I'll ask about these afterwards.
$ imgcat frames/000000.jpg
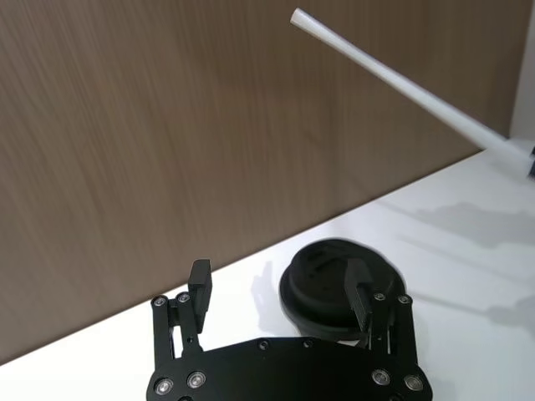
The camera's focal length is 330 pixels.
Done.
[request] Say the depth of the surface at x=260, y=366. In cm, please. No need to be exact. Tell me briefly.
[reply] It's 12 centimetres away.
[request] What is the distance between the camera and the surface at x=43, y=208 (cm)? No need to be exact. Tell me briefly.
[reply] Close to 31 centimetres.
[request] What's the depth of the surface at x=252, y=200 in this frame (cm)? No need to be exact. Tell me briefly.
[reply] The camera is 42 centimetres from the surface at x=252, y=200.
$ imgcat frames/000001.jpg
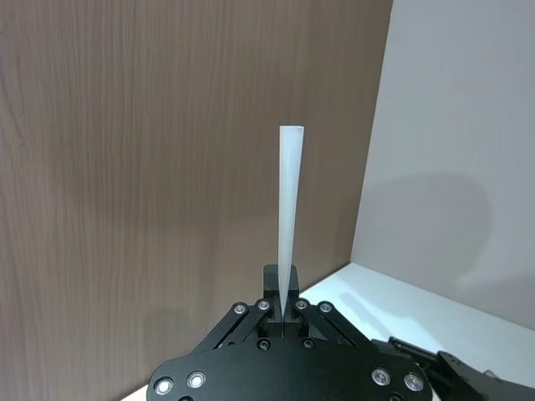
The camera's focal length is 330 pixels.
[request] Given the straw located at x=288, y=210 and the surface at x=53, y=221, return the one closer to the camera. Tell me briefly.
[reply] Closer: the straw located at x=288, y=210
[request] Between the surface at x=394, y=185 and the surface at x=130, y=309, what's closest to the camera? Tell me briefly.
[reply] Closer: the surface at x=130, y=309
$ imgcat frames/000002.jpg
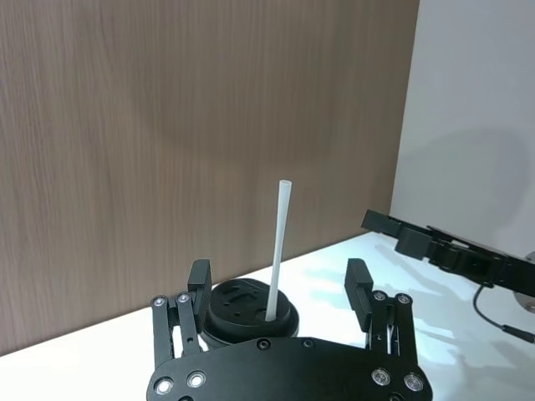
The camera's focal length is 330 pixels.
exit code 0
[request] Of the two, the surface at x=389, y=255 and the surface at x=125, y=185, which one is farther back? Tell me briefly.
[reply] The surface at x=389, y=255, by depth.
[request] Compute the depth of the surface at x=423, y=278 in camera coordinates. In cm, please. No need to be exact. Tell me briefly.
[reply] It's about 62 centimetres away.
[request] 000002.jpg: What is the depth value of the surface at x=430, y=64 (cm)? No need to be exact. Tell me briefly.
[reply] Approximately 68 centimetres.
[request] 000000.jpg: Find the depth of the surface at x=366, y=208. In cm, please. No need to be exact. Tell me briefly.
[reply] That's 48 centimetres.
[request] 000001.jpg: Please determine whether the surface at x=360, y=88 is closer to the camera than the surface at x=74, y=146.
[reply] no
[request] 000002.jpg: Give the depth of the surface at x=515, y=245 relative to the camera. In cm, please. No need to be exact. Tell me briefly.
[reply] 63 centimetres.
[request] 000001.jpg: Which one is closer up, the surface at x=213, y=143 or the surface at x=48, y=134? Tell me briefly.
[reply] The surface at x=48, y=134 is closest.
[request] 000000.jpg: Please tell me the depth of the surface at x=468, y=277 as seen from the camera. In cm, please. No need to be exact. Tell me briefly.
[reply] 34 centimetres.
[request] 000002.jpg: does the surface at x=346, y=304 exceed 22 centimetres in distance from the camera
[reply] yes
